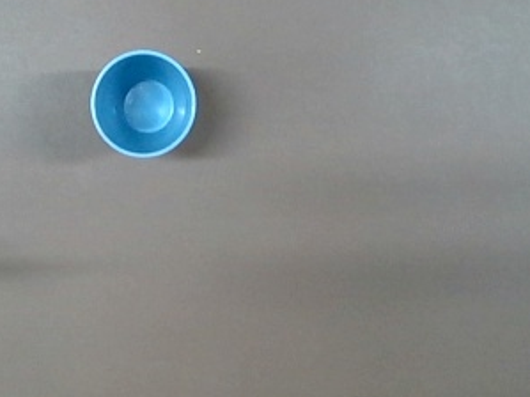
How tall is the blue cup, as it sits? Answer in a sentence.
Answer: I'd say 5.2 cm.
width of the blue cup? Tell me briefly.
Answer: About 8.5 cm across.
